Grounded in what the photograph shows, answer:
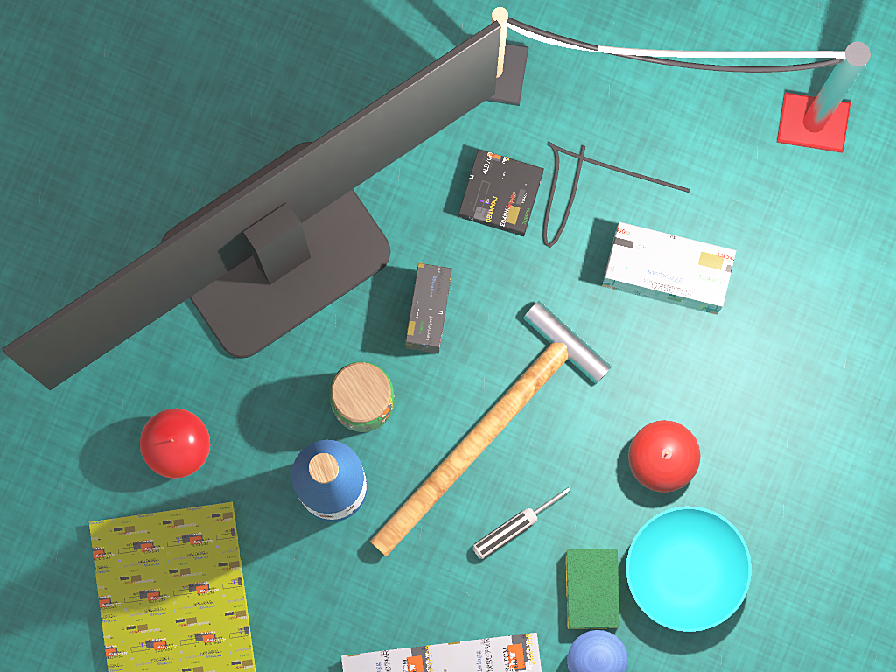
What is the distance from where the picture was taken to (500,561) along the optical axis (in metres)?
3.613

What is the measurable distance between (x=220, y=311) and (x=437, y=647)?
1.460 feet

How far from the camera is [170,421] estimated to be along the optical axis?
140.28 inches

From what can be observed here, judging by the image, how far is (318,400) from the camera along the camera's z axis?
3.632 meters

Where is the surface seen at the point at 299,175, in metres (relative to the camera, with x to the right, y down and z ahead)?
(-0.149, -0.162, 3.283)

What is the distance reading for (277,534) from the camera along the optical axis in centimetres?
361.5

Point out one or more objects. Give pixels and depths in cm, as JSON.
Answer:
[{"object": "bottle", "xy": [329, 480], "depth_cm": 332.1}]

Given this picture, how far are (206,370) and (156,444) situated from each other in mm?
122

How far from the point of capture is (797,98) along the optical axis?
3.657 metres

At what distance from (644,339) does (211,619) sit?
573 mm

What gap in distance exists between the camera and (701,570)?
142.05 inches

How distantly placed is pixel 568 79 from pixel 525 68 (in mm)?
51

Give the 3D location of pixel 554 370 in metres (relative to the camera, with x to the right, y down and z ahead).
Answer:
(0.118, 0.038, 3.617)

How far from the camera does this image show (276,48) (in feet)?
12.063

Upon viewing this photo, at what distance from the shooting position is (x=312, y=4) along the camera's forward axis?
368.3 cm
